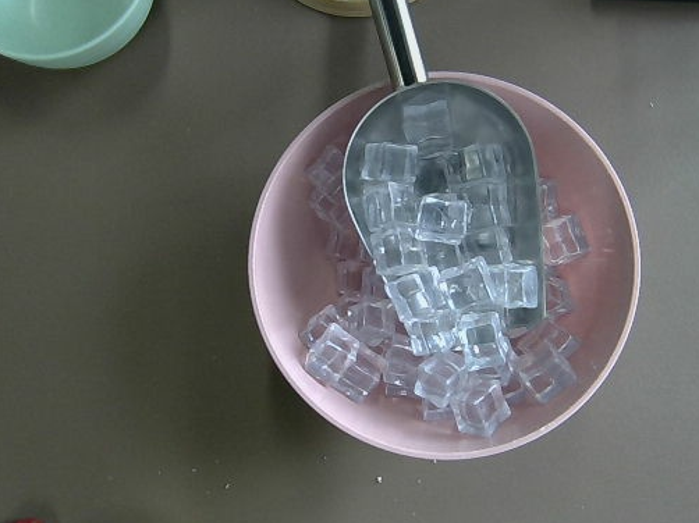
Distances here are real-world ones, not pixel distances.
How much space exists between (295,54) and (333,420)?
0.257 meters

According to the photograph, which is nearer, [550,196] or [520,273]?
[520,273]

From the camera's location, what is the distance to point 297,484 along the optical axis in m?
0.414

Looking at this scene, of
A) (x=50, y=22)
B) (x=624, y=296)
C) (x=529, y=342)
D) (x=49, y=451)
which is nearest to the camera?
(x=624, y=296)

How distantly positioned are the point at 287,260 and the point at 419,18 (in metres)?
0.202

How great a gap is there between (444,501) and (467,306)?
14.9cm

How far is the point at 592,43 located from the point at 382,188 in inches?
8.12

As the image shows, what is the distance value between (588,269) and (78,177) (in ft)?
1.107

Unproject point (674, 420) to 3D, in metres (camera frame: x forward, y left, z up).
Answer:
(0.409, -0.208, -0.102)

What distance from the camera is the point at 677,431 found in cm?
40.8

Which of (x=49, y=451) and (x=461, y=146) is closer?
(x=461, y=146)

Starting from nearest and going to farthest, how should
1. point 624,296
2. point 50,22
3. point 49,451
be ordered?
point 624,296 → point 49,451 → point 50,22

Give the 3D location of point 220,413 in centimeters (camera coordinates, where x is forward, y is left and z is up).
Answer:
(42.1, 8.5, -10.0)

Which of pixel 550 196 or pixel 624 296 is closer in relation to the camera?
pixel 624 296

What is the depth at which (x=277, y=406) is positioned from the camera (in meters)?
0.420

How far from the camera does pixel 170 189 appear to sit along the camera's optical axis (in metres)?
0.441

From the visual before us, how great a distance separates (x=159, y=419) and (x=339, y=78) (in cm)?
26.0

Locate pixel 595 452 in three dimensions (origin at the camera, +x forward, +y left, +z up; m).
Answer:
(0.409, -0.157, -0.122)

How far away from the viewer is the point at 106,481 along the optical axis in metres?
0.419

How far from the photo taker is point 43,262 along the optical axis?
1.438 feet

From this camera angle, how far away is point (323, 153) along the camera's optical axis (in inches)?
14.35

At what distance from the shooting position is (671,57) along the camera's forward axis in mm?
436

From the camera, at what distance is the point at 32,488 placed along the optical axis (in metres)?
0.420
